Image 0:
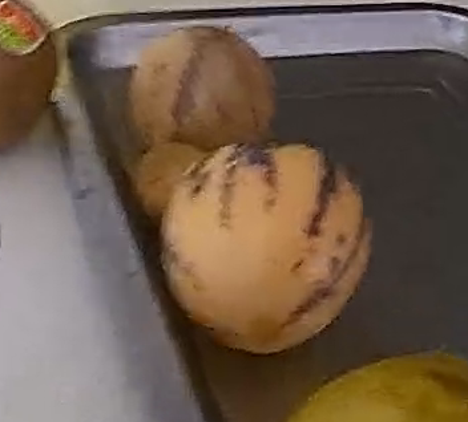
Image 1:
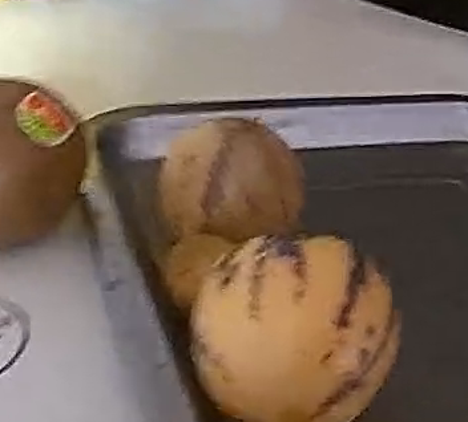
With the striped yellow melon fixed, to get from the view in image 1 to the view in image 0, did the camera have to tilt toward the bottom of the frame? Yes
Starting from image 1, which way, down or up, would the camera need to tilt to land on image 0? Down
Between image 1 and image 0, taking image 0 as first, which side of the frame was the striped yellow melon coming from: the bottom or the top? The top
